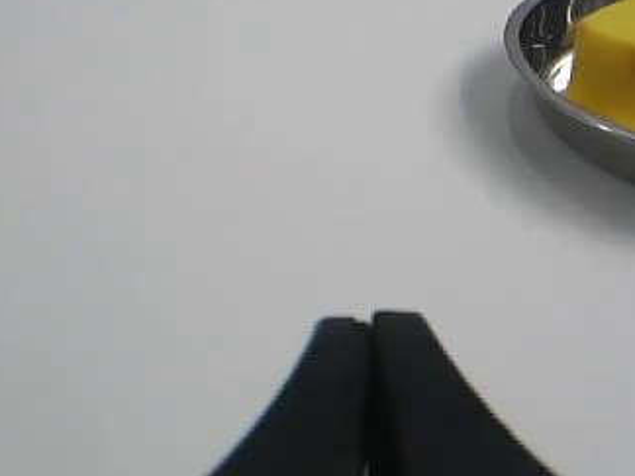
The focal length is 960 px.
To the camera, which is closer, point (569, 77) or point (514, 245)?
point (514, 245)

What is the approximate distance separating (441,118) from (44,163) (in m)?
0.204

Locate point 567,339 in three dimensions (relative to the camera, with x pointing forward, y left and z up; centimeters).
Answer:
(37.4, -9.7, -3.9)

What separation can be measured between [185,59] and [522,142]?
204 mm

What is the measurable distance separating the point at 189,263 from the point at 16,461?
4.34 inches

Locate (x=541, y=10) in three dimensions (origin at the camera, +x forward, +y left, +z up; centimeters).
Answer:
(55.5, -13.2, 13.4)

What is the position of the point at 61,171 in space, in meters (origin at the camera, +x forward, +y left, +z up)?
(0.467, 0.122, 0.032)

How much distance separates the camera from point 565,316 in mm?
385

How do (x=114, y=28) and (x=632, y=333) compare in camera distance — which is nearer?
(x=632, y=333)

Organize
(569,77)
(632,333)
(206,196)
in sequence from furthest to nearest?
(569,77) → (206,196) → (632,333)

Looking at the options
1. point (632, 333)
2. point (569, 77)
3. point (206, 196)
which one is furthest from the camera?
point (569, 77)

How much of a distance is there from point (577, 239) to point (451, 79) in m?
0.156

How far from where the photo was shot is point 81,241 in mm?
423

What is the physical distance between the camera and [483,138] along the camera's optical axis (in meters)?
0.494

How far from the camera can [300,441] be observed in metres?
0.091

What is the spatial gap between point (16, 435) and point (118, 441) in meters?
0.035

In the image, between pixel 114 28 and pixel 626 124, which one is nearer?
pixel 626 124

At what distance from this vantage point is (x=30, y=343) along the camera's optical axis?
374 millimetres

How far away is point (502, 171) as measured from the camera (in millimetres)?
469

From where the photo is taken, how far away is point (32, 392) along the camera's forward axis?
35.5cm

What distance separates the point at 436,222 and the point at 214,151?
121 mm

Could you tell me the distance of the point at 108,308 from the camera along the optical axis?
1.276ft

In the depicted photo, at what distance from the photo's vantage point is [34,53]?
0.566 metres
